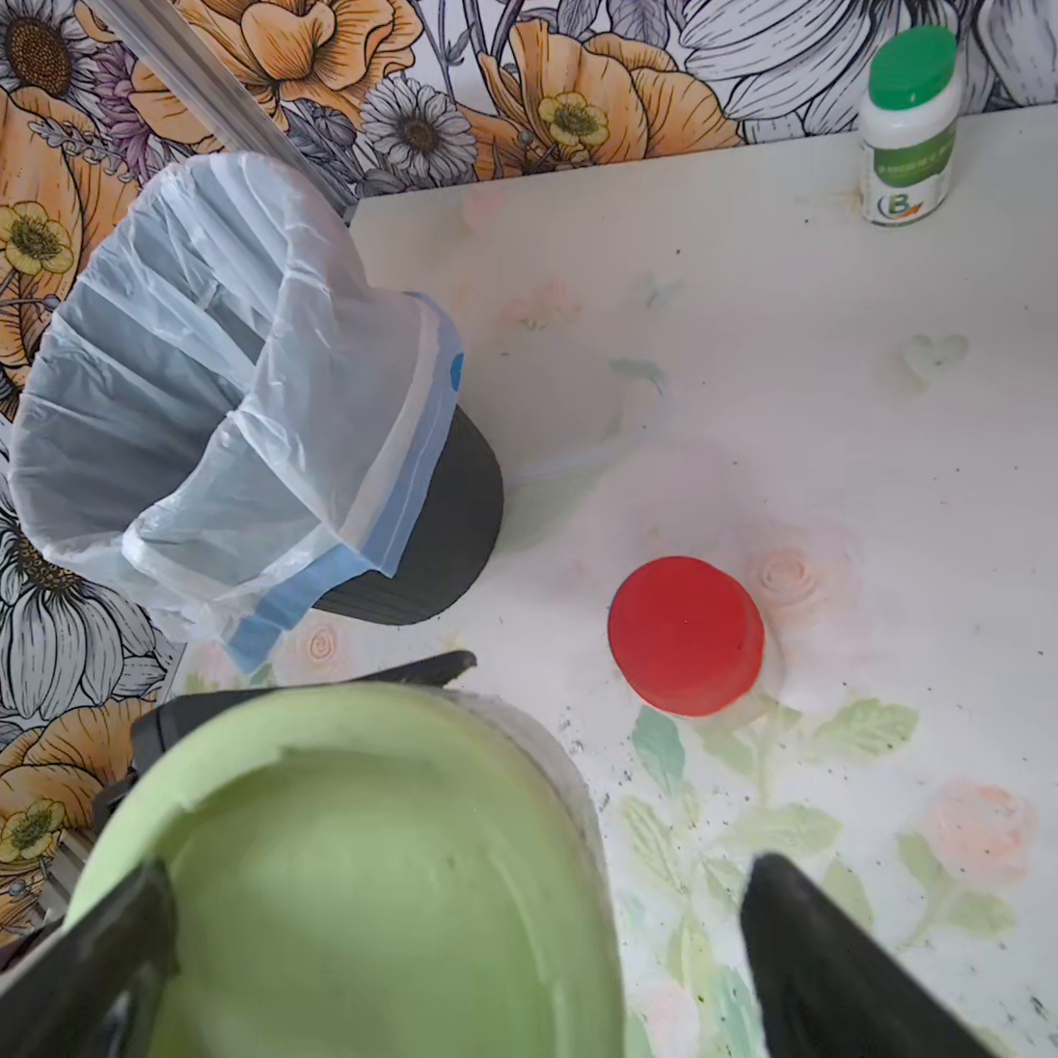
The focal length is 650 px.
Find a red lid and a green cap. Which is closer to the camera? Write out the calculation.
Red lid: at (683, 615), depth ≈ 30.9 cm
Green cap: at (914, 65), depth ≈ 35.9 cm
Depths: 30.9 < 35.9
Closer to the camera: red lid
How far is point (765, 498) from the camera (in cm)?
43.1
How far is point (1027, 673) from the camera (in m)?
0.338
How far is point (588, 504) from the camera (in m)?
0.494
